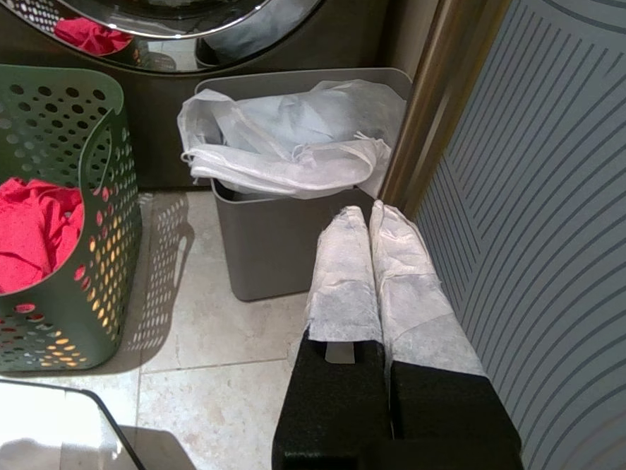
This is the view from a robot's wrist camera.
the spot at (127, 182) camera depth (m) ... 0.711
distance camera to the spot at (17, 417) (m) ... 0.675
sensor-to-spot at (211, 326) distance (m) ... 0.789
camera depth of the spot at (476, 36) (m) ... 0.293
measured depth of the spot at (440, 42) (m) ... 0.295
the spot at (253, 308) camera depth (m) ... 0.819
